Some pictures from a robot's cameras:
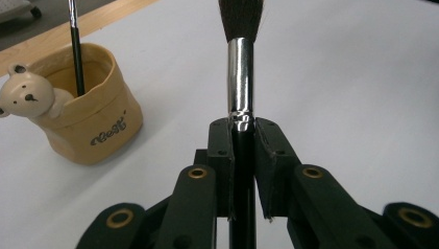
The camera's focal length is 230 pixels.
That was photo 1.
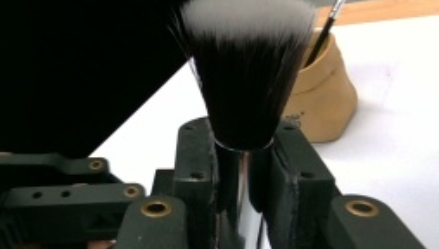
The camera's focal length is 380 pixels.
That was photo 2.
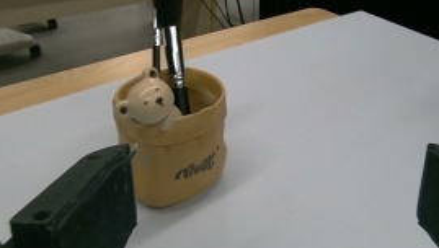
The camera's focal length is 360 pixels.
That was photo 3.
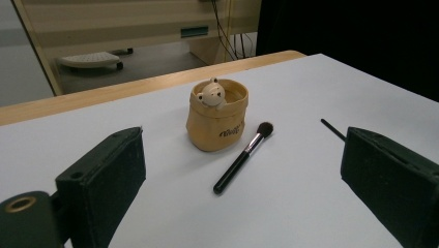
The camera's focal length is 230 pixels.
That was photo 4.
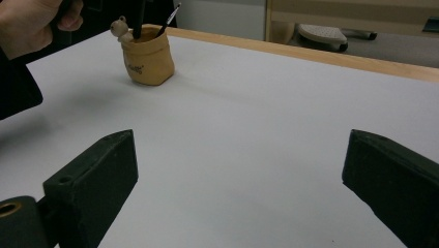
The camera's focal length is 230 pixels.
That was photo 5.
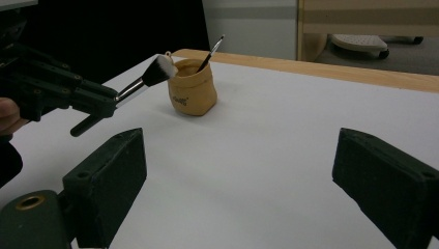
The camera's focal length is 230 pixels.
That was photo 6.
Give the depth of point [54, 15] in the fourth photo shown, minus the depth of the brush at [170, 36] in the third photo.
0.815m
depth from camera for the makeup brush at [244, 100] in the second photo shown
0.077m
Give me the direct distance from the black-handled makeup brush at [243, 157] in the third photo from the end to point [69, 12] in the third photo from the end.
1.280m
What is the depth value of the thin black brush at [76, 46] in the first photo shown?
0.188m
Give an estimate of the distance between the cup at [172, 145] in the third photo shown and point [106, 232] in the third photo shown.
0.151m
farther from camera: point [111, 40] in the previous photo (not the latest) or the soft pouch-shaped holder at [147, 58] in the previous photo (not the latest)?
point [111, 40] in the previous photo (not the latest)
